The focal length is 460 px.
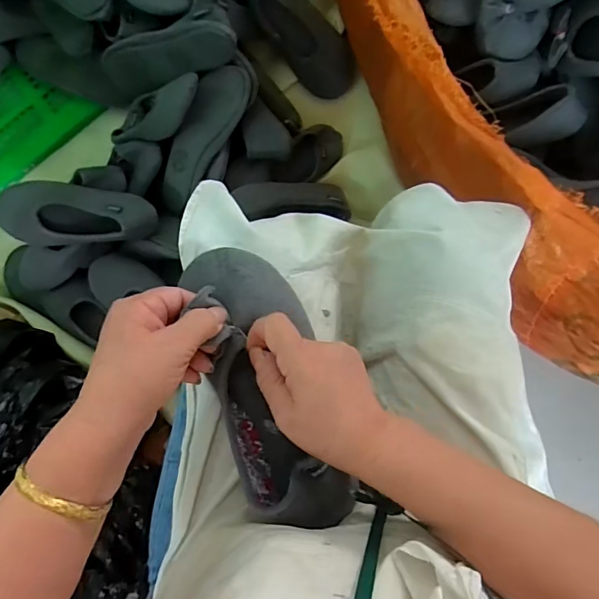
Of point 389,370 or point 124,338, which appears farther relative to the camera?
point 389,370

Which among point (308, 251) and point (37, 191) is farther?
point (37, 191)

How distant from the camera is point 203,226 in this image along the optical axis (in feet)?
1.351

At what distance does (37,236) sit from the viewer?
72.8cm

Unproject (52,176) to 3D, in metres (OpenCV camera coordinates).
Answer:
(-0.472, -0.236, 0.875)

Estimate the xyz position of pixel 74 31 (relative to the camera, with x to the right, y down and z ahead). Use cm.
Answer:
(-37.1, -44.0, 75.4)

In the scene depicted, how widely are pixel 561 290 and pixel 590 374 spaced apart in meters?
0.146

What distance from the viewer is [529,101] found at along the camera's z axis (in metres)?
0.644

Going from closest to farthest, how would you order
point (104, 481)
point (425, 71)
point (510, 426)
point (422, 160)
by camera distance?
point (104, 481) < point (510, 426) < point (425, 71) < point (422, 160)

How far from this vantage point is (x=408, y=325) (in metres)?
0.404

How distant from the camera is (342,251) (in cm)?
47.7

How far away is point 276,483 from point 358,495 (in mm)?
70

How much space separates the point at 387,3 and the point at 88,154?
1.962 ft

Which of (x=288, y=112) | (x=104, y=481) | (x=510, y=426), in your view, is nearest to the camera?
(x=104, y=481)

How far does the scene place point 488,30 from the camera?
0.643 metres

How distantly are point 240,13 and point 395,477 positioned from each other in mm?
757

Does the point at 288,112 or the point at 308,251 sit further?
the point at 288,112

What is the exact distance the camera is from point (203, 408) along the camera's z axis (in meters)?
0.404

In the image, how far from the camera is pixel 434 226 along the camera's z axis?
0.420 m

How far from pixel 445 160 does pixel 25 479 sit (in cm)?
58.4

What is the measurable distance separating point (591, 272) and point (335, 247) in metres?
0.306

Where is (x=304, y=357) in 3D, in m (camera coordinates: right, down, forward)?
(0.003, 0.040, 0.317)

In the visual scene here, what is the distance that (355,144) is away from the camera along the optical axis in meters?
0.870
